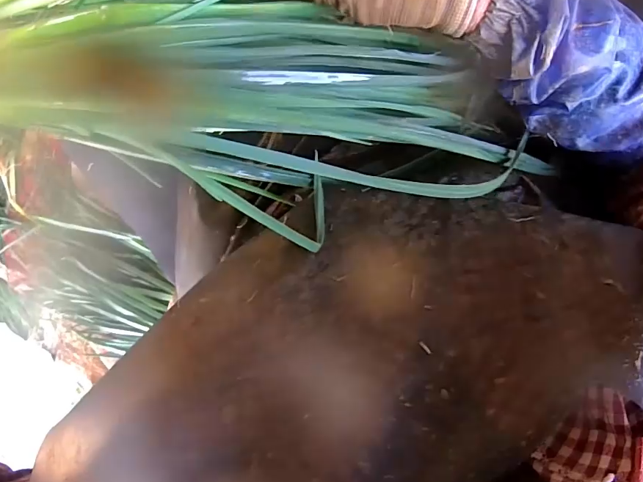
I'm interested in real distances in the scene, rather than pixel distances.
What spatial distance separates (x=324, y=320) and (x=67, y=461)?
5.71 inches

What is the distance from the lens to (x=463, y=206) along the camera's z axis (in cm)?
24.3

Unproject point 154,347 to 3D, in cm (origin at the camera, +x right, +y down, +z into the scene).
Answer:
(-8.8, 5.9, 22.6)

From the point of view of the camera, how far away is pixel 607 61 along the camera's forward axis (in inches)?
8.40

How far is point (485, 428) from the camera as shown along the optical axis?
0.16m

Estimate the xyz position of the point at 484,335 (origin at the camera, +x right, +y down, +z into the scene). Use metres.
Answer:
(0.072, 0.042, 0.186)

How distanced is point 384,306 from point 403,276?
1.9cm

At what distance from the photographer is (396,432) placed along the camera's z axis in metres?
0.17

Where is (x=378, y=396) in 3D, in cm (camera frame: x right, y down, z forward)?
(2.5, 6.4, 17.9)

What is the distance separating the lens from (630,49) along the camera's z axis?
21.9 cm

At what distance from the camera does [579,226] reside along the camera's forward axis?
20.8 cm

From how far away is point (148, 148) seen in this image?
0.22 meters

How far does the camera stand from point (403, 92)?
0.32 meters

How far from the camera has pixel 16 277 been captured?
1.00 metres
